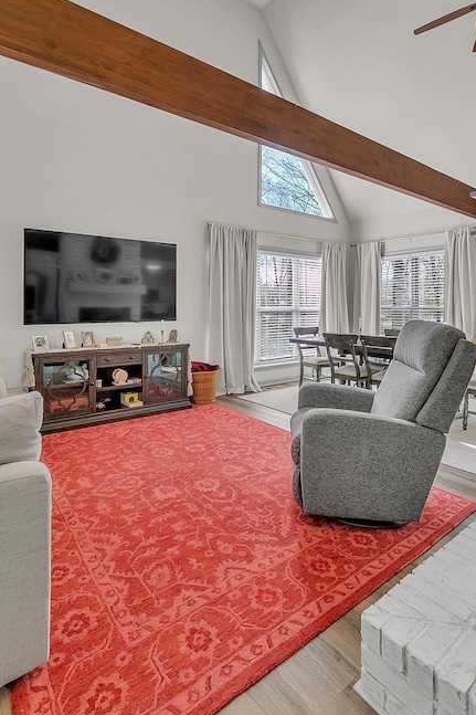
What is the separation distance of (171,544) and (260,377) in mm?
3903

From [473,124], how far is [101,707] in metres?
5.48

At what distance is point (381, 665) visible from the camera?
1.33 m

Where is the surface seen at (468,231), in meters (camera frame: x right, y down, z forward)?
(3.01, -1.67, 5.24)

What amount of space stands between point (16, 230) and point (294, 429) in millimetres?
3129

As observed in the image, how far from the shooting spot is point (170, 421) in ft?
13.8

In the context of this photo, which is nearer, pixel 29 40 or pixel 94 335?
pixel 29 40

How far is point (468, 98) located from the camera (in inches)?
160

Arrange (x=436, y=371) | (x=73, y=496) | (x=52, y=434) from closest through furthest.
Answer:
1. (x=436, y=371)
2. (x=73, y=496)
3. (x=52, y=434)

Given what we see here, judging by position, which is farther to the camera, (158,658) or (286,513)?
(286,513)

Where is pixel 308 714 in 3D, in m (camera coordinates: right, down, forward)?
(0.20, 1.00, 1.38)

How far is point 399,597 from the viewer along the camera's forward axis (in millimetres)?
1405

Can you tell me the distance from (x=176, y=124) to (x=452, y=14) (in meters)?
2.92

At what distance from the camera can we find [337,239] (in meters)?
6.68

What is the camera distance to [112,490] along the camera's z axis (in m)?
2.77

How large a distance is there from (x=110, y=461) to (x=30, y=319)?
5.41ft

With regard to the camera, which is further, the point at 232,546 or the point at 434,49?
the point at 434,49

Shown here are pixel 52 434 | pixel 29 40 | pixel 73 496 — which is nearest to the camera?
pixel 29 40

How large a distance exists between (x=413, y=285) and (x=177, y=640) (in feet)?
19.1

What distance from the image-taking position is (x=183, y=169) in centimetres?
467

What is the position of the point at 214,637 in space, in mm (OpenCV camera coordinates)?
(-82, 962, 1652)

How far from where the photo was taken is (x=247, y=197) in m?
5.31

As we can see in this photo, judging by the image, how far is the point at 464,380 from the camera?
209cm
